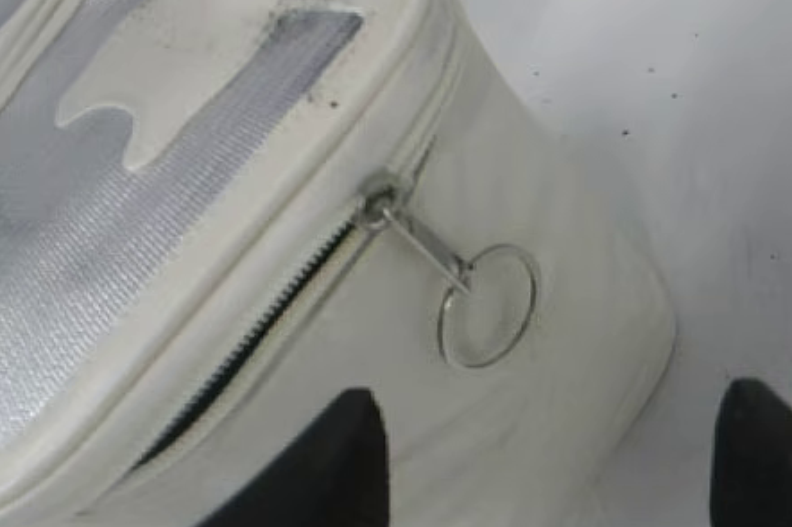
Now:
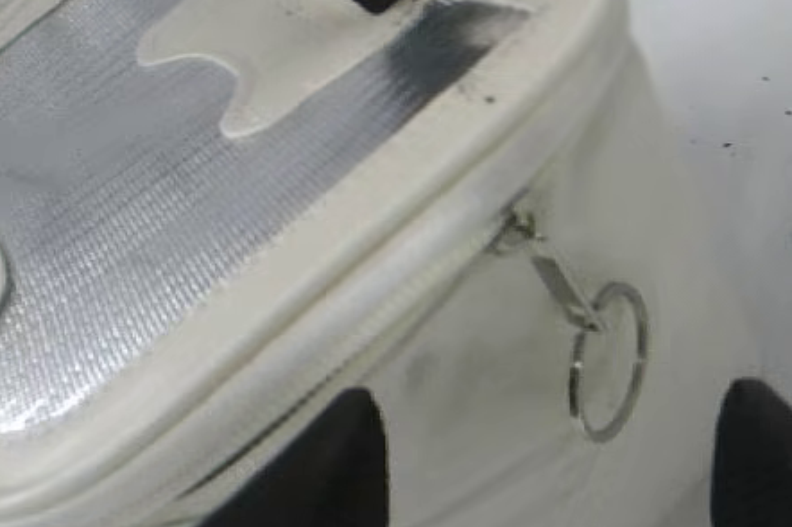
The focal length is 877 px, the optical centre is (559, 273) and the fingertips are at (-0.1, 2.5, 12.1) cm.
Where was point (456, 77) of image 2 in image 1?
[305, 89]
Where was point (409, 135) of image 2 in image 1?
[271, 143]
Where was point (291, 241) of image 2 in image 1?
[195, 247]
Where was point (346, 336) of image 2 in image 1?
[242, 316]
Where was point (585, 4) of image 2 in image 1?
[404, 9]
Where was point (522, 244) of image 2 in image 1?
[389, 220]
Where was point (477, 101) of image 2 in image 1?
[323, 106]
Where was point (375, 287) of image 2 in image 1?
[262, 271]
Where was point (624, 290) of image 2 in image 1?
[511, 250]
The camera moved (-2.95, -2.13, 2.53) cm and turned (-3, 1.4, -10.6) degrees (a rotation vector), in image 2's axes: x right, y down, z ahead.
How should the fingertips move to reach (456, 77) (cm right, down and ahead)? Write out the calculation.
In image 1: (305, 89)
Lens distortion: small
Without the rotation = (305, 89) rotated by (3, -1.4, 10.6) degrees = (321, -8)
Shift in x = 321 - 456 = -135 px
Pixels from centre = 321 - 559 = -238 px
Depth = (focal length * move right - pixels from centre * move ahead) / shift = (877 * (-2.95) - (-238) * 2.53) / (-135) = (-2587.15 - (-602.14)) / (-135) = -1985.01 / (-135) = 14.7 cm
Right of the camera = (x - centre x) * depth / focal length = (456 - 559) * 14.7 / 877 = -1.7 cm
Down from the camera = (y - centre y) * depth / focal length = (77 - 273) * 14.7 / 877 = -3.3 cm
Offset = (right, down, depth) - fingertips = (-1.7, -3.3, 14.7) - (-0.1, 2.5, 12.1) = (-1.6, -5.8, 2.6) cm
Between the fingers? no
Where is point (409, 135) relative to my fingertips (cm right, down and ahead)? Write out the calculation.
In image 1: (271, 143)
Lens distortion: small
Without the rotation = (271, 143) rotated by (3, -1.4, 10.6) degrees = (278, 41)
Shift in x = 278 - 409 = -131 px
Pixels from centre = 278 - 559 = -281 px
Depth = (focal length * move right - pixels from centre * move ahead) / shift = (877 * (-2.95) - (-281) * 2.53) / (-131) = (-2587.15 - (-710.93)) / (-131) = -1876.22 / (-131) = 14.3 cm
Right of the camera = (x - centre x) * depth / focal length = (409 - 559) * 14.3 / 877 = -2.4 cm
Down from the camera = (y - centre y) * depth / focal length = (135 - 273) * 14.3 / 877 = -2.3 cm
Offset = (right, down, depth) - fingertips = (-2.4, -2.3, 14.3) - (-0.1, 2.5, 12.1) = (-2.3, -4.8, 2.2) cm
Between the fingers? no
